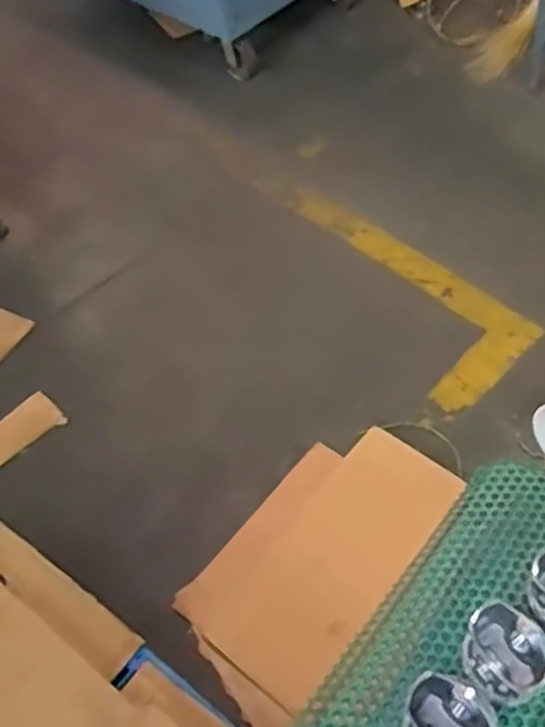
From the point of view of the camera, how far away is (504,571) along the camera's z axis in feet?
2.16

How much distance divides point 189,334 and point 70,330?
30.4 cm

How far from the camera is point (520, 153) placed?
88.90 inches

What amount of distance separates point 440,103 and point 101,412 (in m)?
1.52

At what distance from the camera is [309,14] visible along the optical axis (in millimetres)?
2671

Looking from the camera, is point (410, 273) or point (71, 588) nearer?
point (71, 588)

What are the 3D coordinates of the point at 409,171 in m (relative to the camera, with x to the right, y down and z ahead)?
(0.478, -0.667, 2.383)

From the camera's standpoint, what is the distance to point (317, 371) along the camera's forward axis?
77.55 inches

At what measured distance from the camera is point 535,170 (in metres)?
2.24

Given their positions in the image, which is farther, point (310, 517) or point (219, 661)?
point (310, 517)

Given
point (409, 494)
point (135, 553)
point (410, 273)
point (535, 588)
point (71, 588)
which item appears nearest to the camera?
point (535, 588)

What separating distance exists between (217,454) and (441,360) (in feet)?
2.08

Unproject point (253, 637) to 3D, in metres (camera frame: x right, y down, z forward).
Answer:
(-0.027, 0.515, 1.379)

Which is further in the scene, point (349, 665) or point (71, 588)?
point (71, 588)

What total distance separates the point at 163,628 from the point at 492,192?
5.408 feet

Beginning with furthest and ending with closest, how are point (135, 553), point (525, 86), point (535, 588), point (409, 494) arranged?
point (525, 86), point (135, 553), point (409, 494), point (535, 588)

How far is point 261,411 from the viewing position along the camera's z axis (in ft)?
6.38

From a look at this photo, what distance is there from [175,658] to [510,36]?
223.6 centimetres

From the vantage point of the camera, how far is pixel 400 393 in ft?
6.14

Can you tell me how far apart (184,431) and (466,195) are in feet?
4.02

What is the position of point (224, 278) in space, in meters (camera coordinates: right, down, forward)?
(-0.126, -0.241, 2.010)

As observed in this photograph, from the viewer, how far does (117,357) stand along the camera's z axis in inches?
77.17

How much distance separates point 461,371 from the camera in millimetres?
1754
